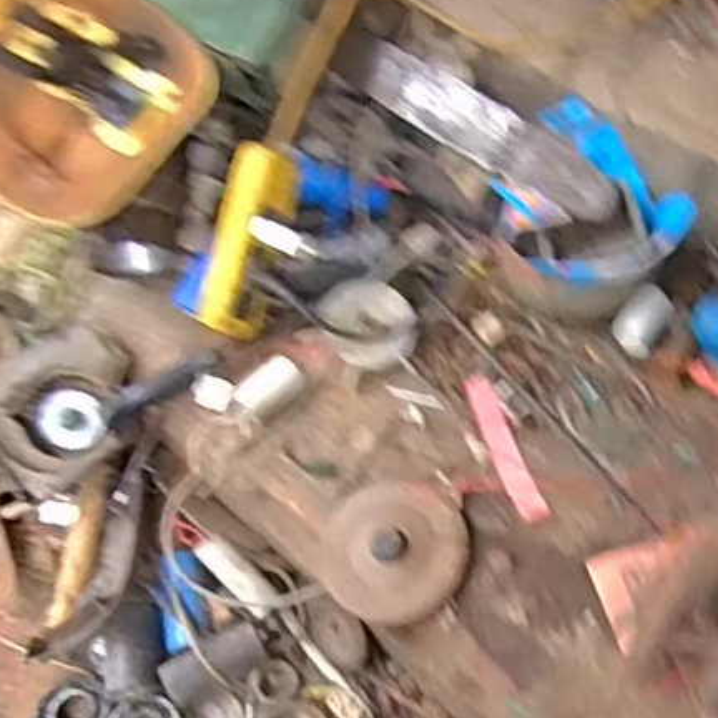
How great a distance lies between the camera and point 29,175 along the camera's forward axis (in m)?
1.067

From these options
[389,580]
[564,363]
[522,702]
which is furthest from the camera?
[564,363]

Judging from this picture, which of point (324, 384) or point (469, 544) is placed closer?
point (469, 544)

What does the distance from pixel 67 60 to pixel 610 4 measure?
0.580m

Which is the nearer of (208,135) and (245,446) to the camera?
(245,446)

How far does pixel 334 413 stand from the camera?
1027mm

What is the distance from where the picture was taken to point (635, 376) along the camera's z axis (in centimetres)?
99.0

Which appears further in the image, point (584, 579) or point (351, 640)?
point (351, 640)

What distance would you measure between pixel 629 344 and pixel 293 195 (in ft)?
1.296

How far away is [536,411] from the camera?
0.991 m

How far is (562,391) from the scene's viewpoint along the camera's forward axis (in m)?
0.996

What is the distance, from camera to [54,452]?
113.6cm

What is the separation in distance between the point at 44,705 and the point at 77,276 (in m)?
0.494

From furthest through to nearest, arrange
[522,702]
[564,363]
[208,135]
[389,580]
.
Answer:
[208,135], [564,363], [389,580], [522,702]

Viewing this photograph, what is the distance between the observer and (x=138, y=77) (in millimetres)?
1051

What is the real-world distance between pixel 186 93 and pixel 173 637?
0.570m

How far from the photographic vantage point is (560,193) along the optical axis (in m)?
1.040

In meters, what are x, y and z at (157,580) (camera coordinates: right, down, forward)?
(-0.218, 0.246, 1.053)

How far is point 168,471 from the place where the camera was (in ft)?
3.628

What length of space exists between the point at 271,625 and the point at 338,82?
2.064ft

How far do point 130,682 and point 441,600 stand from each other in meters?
0.367

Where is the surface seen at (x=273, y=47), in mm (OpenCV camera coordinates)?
(-82, -318, 1053)

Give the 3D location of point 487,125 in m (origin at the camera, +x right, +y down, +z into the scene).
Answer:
(0.147, -0.256, 1.077)
